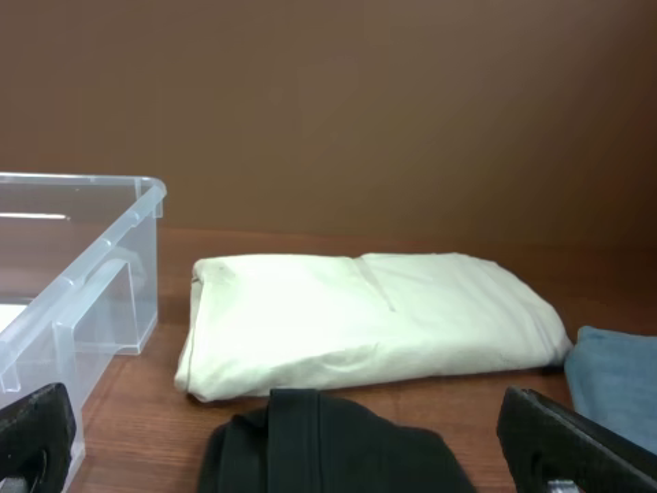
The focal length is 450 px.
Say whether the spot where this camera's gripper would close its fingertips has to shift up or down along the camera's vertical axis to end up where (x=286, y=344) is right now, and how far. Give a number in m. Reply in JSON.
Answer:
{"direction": "down", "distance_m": 0.042}

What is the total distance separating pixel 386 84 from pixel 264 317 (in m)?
0.34

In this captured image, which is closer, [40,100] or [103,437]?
[103,437]

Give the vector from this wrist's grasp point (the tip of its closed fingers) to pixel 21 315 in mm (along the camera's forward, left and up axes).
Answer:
(102, 137, 2)

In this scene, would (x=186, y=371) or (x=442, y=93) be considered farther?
(x=442, y=93)

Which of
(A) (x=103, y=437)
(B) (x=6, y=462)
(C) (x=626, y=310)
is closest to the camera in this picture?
(B) (x=6, y=462)

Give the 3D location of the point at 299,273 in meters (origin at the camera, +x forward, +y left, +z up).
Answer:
(0.437, 0.030, -0.026)

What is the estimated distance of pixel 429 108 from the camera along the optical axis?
22.30 inches

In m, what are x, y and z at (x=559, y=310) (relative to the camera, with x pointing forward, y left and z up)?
(0.492, -0.246, -0.068)

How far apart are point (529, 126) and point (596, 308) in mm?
237

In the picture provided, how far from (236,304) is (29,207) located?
0.22 meters

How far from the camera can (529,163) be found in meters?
0.60

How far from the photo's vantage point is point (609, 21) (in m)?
0.53

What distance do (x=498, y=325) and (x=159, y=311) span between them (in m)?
0.32

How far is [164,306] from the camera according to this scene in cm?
44.6

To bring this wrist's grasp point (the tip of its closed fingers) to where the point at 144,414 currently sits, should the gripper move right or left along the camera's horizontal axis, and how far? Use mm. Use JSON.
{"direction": "left", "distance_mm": 129}

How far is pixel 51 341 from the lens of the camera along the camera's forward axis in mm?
226

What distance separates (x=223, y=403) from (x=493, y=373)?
22.8 cm

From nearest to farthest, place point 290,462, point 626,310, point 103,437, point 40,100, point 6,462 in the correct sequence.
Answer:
point 6,462 → point 290,462 → point 103,437 → point 626,310 → point 40,100

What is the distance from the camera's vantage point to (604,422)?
1.027 feet

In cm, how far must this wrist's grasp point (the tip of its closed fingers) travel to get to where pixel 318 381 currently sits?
26.2

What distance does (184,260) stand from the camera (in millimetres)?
534

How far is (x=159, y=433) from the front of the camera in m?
0.30

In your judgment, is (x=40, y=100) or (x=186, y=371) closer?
(x=186, y=371)

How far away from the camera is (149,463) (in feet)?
0.93

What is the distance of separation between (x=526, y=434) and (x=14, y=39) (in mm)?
663

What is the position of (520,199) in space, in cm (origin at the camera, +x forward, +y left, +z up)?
(62.6, -26.2, 6.5)
